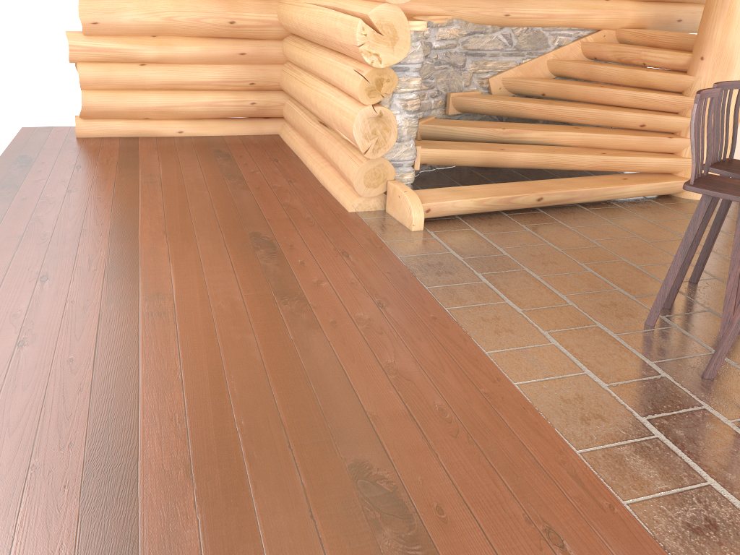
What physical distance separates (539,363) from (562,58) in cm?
460

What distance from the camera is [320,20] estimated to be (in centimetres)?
555

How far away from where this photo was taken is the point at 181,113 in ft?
24.8

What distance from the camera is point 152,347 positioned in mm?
3277

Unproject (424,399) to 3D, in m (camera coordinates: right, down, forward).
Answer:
(0.25, 0.57, 2.98)

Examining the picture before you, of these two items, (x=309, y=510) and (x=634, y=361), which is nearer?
(x=309, y=510)

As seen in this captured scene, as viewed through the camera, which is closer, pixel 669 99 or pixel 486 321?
pixel 486 321

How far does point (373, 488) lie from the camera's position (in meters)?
2.44

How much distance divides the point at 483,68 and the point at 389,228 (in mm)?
2554

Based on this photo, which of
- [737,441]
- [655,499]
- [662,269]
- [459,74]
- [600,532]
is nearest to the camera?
[600,532]

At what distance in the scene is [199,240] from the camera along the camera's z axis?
15.2 ft

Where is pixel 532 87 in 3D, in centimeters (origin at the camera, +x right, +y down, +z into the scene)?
(167, -195, 658)

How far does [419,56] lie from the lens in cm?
503

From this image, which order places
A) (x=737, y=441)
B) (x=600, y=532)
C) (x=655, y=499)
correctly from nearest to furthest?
(x=600, y=532), (x=655, y=499), (x=737, y=441)

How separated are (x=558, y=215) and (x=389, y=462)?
142 inches

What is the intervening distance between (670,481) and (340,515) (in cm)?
132

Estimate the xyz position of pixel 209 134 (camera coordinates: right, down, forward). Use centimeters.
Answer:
(-193, -172, 773)

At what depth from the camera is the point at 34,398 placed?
2.85 m

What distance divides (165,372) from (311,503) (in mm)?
1122

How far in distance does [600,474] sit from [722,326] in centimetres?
146

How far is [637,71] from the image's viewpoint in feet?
20.4

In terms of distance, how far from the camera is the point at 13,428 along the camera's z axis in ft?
8.72

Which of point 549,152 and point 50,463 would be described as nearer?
point 50,463
